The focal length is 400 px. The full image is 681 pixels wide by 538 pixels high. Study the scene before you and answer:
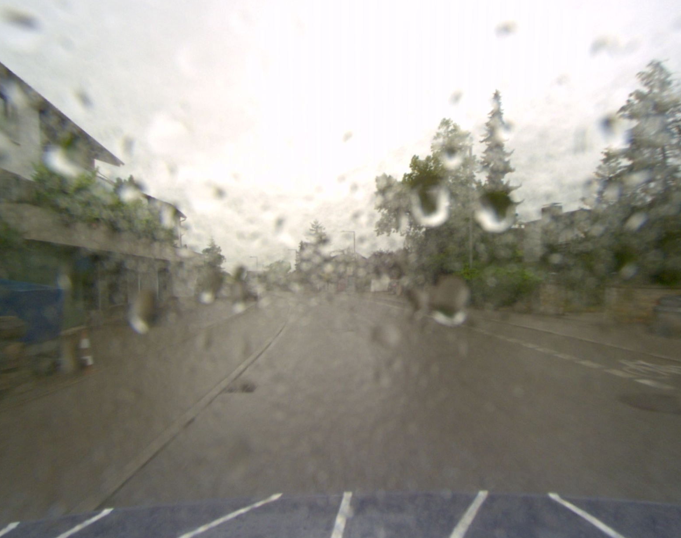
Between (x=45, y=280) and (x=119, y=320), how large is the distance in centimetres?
472

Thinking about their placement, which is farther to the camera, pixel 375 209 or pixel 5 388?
pixel 375 209

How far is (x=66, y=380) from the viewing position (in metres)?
7.01

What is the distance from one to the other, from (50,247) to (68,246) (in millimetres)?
743

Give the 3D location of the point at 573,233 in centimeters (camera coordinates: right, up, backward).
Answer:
(1494, 221, -2544)

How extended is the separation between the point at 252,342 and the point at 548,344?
8034 millimetres

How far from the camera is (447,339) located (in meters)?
10.9

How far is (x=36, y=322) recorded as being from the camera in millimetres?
6807

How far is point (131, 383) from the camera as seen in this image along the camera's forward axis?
6934mm

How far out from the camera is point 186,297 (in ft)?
98.9

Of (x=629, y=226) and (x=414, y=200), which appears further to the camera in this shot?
(x=414, y=200)

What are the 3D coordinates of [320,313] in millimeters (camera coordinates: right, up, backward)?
(-1025, -2485, -21904)

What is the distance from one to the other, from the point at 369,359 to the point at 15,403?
6078mm

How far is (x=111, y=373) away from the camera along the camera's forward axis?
7.56m

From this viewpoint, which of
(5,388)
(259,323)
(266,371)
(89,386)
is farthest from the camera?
(259,323)

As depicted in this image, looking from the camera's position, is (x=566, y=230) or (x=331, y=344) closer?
(x=331, y=344)

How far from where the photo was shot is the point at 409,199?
76.4 feet

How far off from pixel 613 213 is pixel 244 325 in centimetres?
1935

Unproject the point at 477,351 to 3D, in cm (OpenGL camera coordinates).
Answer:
(316, -190, -901)

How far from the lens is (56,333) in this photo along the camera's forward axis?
24.1 feet

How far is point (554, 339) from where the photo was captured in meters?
10.0

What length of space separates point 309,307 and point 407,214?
9.22 m

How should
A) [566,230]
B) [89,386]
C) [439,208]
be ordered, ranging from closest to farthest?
[89,386]
[439,208]
[566,230]
